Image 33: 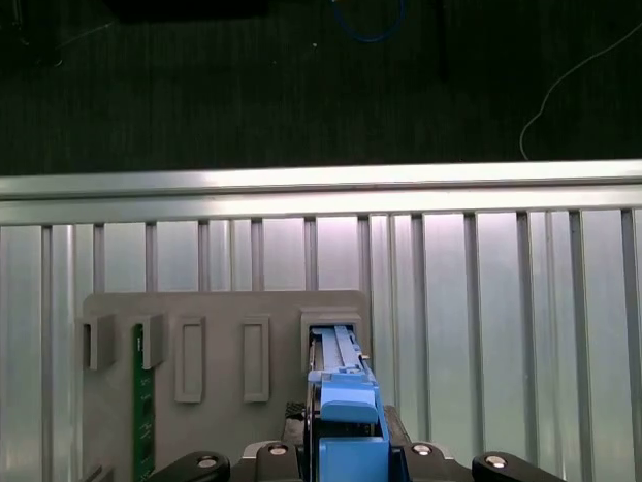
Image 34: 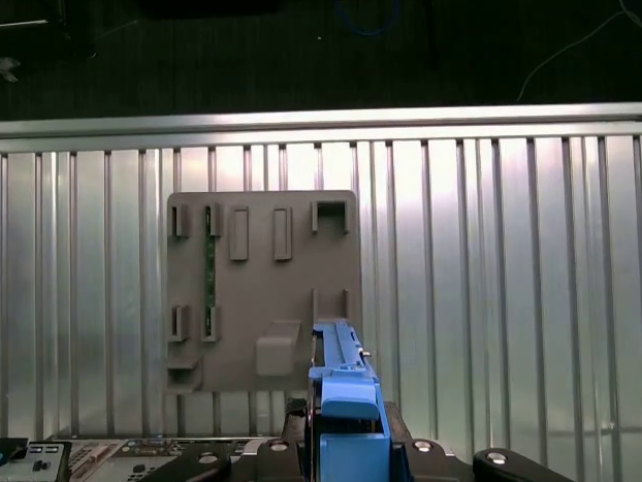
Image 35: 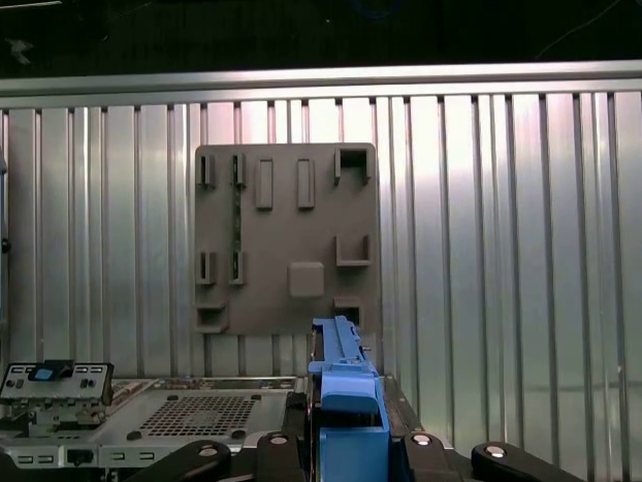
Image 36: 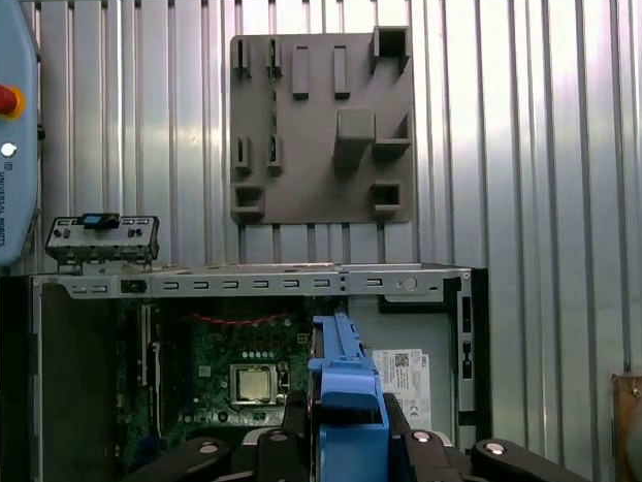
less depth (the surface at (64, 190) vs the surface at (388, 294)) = the surface at (388, 294)
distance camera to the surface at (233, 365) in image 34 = 0.439 m
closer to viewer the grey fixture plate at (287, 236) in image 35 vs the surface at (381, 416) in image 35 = the surface at (381, 416) in image 35
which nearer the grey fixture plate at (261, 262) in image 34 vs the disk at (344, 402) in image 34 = the disk
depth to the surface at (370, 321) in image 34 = 0.450 m
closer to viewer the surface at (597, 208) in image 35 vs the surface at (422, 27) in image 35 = the surface at (597, 208) in image 35
